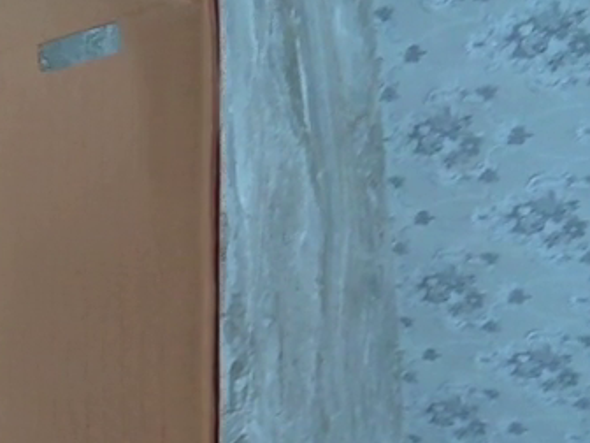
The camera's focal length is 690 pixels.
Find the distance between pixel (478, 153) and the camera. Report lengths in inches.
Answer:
19.3 inches
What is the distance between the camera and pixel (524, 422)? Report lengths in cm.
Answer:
54.8 centimeters
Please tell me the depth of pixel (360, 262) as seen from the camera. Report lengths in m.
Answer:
0.460 meters
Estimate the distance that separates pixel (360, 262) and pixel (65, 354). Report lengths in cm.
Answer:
33.6 centimeters
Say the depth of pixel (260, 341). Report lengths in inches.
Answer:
13.7 inches
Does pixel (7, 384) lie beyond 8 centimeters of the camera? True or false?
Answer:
true
